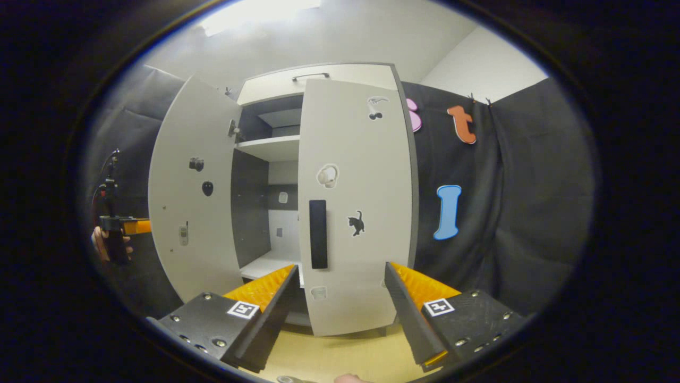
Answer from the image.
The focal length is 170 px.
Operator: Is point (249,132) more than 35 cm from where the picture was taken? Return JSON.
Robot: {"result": true}
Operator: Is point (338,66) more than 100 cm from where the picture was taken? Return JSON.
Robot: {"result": false}
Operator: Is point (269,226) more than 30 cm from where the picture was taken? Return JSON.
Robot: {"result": true}
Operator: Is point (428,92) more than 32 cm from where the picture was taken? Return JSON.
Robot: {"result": true}
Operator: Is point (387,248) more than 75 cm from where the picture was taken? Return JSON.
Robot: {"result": false}
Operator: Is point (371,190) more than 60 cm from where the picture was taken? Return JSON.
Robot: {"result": false}
